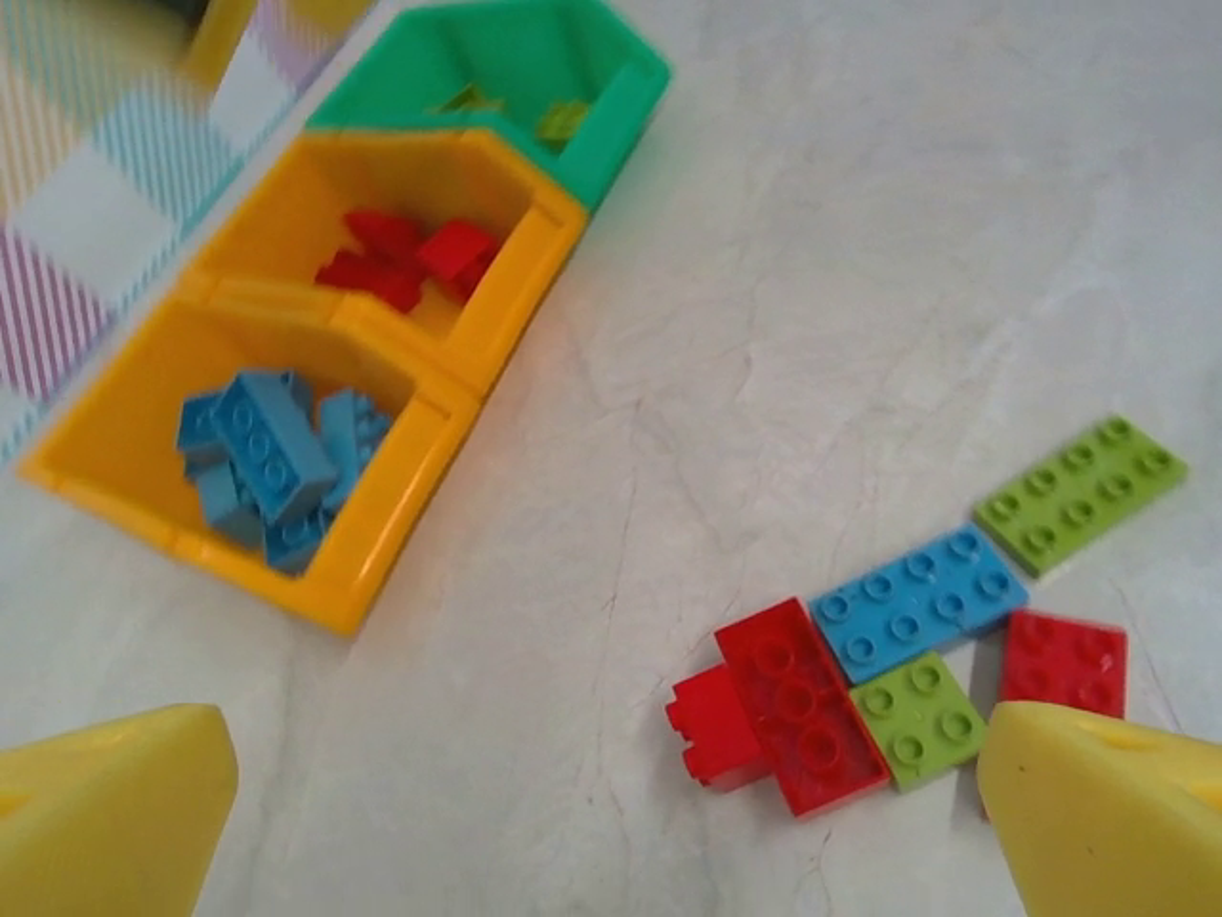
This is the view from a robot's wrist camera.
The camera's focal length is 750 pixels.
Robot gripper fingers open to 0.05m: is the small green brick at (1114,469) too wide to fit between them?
no
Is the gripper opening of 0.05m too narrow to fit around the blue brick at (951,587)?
no
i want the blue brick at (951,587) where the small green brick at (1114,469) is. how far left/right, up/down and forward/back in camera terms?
right 0.063m, up 0.039m, forward 0.012m
